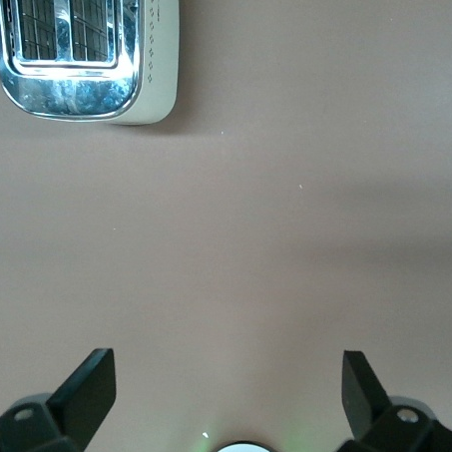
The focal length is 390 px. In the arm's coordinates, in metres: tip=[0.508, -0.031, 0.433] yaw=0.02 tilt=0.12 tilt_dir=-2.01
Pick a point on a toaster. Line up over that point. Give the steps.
Toaster: pixel (86, 51)
Spot straight below the gripper: (260, 214)
Offset right in the image ≈ -0.170 m
Offset up in the image ≈ 0.198 m
Image right, in the arm's axes = (cos(yaw), sin(yaw)) = (cos(0.02), sin(0.02)) = (1.000, 0.020)
Image up, in the arm's axes = (-sin(yaw), cos(yaw)) = (-0.020, 1.000)
Move = offset right × image right + offset up × image up = -0.170 × (1.000, 0.020) + 0.198 × (-0.020, 1.000) = (-0.174, 0.195) m
New position = tip + move = (0.508, -0.031) + (-0.174, 0.195) = (0.334, 0.164) m
Length of the move = √((-0.174)² + 0.195²) = 0.261 m
Lined up before moving (within 0.02 m)? 0.261 ≥ 0.02, so no
